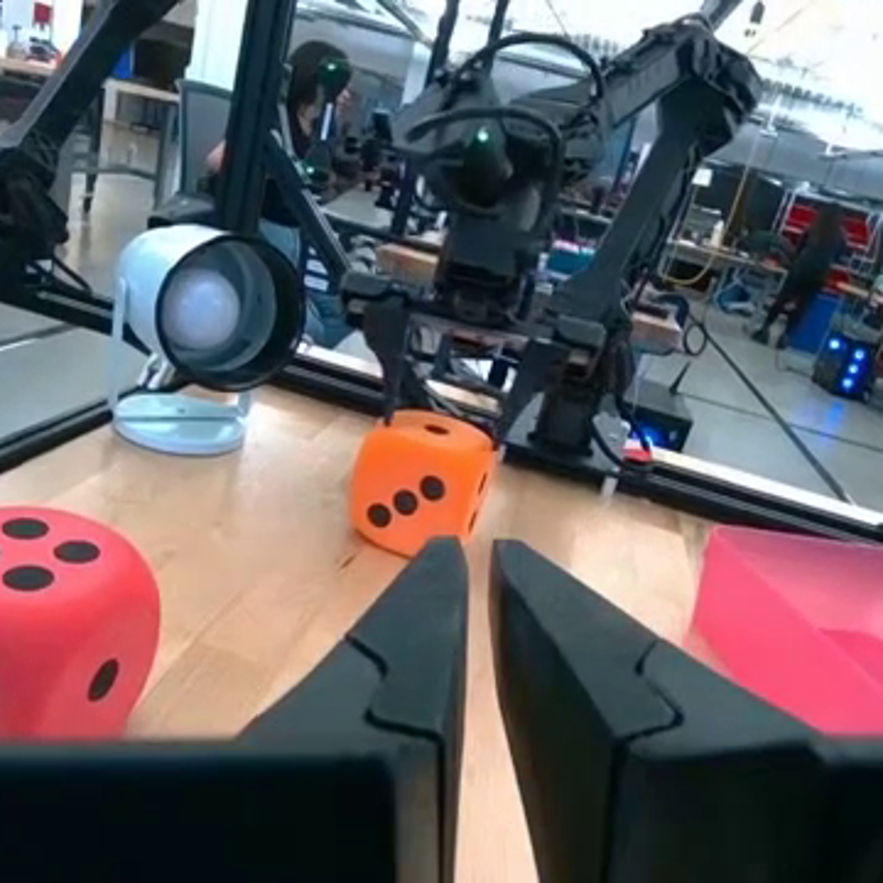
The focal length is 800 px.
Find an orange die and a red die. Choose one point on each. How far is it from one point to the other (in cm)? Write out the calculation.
Orange die: at (428, 457), depth ≈ 51.5 cm
Red die: at (8, 614), depth ≈ 26.9 cm
Gap in the image plane ≈ 15.6 cm
Depth gap = 51.5 - 26.9 = 24.6 cm
Straight-line distance = √(gap in the image plane² + depth gap²) = √(15.6² + 24.6²) = 29.1 cm
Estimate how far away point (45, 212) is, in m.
0.827
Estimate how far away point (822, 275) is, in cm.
479.7
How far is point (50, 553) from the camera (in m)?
0.303
